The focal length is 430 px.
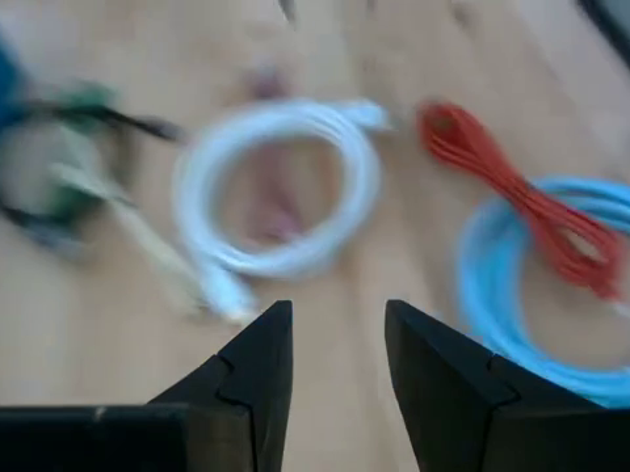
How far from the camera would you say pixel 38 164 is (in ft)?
1.132

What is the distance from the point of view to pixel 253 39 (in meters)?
0.381

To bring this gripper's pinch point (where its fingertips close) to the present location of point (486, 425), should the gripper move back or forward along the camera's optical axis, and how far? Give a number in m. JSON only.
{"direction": "back", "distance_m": 0.049}

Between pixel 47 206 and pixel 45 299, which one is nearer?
pixel 45 299

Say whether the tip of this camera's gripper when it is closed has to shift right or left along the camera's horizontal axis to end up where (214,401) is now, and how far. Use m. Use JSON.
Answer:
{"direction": "left", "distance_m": 0.020}

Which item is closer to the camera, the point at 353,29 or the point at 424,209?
the point at 424,209

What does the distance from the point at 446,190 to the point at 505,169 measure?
0.130 ft

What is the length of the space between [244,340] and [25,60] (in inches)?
18.86

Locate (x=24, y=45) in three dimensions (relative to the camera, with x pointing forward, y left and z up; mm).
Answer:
(428, 303, 199)

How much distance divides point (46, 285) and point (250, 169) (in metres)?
0.165

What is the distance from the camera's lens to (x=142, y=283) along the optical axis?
0.915 ft

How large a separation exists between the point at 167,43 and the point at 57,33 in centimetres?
13.7

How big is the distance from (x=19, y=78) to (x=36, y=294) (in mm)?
233

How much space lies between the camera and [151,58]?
390mm

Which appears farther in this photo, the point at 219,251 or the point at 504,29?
the point at 504,29

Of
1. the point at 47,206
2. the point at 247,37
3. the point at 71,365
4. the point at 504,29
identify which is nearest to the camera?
the point at 71,365

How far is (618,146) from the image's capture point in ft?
0.924

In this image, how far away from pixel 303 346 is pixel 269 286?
1.74 inches

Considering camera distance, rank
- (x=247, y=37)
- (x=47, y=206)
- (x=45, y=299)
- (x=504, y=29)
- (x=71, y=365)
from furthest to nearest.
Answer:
(x=247, y=37) → (x=504, y=29) → (x=47, y=206) → (x=45, y=299) → (x=71, y=365)

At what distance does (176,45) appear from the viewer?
39.3 cm

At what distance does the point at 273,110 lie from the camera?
301 mm

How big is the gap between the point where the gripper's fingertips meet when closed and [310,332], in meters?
0.144

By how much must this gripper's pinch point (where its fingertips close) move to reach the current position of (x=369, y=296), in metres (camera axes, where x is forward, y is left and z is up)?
(0.145, -0.027, -0.016)

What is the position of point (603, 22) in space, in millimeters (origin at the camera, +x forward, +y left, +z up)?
(335, -221, 164)

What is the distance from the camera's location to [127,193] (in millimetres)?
317

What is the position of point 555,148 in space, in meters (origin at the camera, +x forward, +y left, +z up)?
(0.287, -0.159, 0.058)

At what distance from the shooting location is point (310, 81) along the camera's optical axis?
1.137 feet
